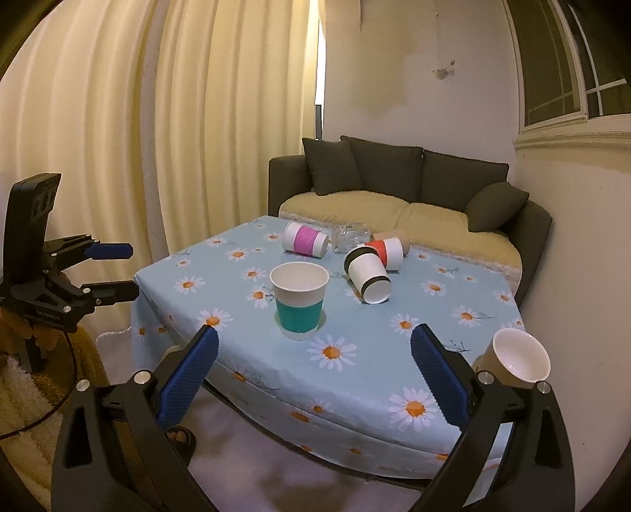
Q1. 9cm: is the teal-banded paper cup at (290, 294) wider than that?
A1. No.

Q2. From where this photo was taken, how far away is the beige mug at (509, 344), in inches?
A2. Maybe 9in.

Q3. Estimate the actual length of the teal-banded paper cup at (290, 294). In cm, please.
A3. I'd guess 11cm.

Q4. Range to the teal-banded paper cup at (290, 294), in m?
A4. It's 0.28m away.

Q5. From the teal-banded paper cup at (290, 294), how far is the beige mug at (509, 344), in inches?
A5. It's about 12in.

